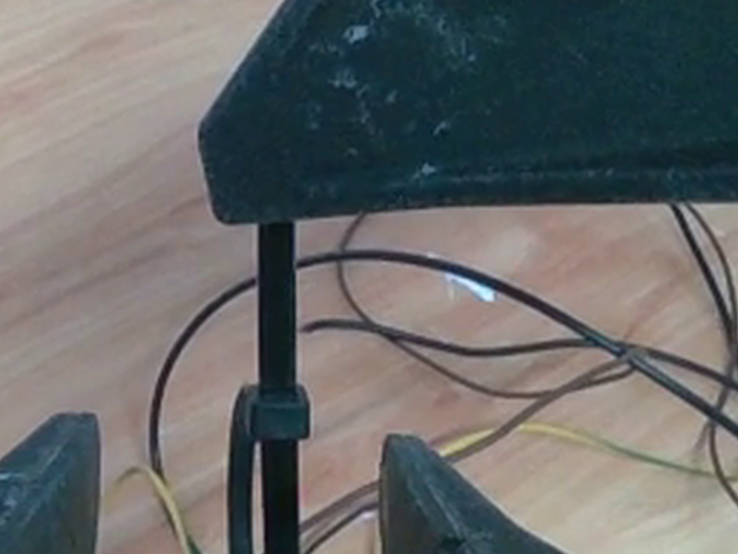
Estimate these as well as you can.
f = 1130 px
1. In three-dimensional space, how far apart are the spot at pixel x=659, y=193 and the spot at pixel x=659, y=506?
23.1 cm.
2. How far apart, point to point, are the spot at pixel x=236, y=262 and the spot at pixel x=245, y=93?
23.6 cm.
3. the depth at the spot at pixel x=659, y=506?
32.3 cm.
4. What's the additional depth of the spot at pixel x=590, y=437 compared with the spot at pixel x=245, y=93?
21.0 cm.
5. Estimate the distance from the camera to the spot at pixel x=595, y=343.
35.6 cm.
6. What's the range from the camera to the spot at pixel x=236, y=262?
35.7 cm.
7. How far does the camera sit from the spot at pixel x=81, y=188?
36.9 cm.
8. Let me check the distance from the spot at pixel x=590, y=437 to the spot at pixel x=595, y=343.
3.5 cm.
